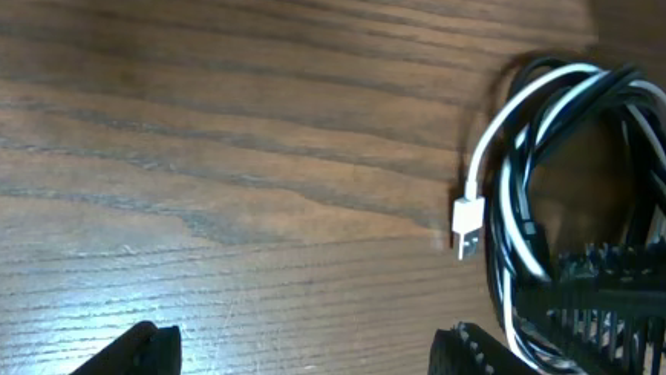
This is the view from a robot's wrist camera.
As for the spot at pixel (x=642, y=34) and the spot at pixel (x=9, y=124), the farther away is the spot at pixel (x=642, y=34).
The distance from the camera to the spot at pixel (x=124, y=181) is 16.3 cm.
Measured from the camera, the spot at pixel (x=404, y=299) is 21.6 cm away.
